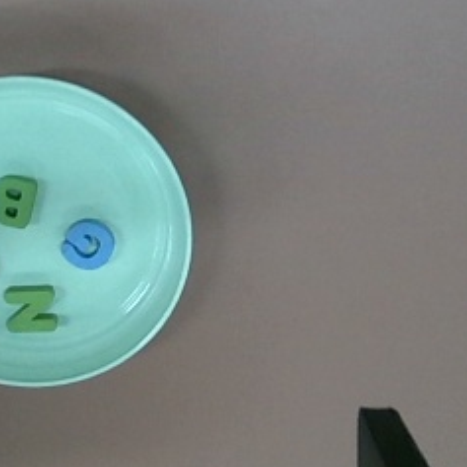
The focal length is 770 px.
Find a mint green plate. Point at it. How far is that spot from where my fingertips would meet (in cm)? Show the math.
Where the fingertips would meet: pixel (133, 424), depth ≈ 16.4 cm
Mint green plate: pixel (50, 133), depth ≈ 46.5 cm
Ahead = object depth − fingertip depth = 46.5 − 16.4 = 30.1 cm
Right of the fingertips ≈ -7.1 cm
Down from the fingertips ≈ -6.8 cm
Straight-line distance = √(ahead² + right² + down²) = √(30.1² + (-7.1)² + (-6.8)²) = 31.7 cm
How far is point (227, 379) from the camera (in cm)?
51.1
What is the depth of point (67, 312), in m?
0.494
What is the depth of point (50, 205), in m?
0.477
